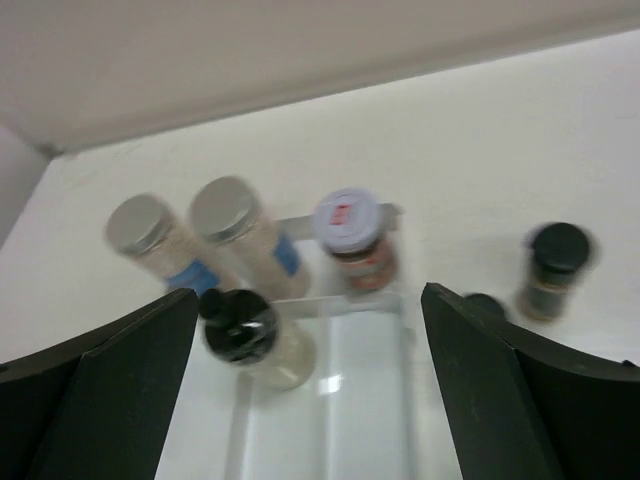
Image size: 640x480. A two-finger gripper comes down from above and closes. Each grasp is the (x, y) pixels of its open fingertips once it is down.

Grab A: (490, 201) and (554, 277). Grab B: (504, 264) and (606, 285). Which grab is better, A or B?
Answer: B

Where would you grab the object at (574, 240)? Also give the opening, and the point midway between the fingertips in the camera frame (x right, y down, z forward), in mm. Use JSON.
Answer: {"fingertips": [[509, 254], [601, 282]], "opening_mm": 61, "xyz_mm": [169, 17, 285]}

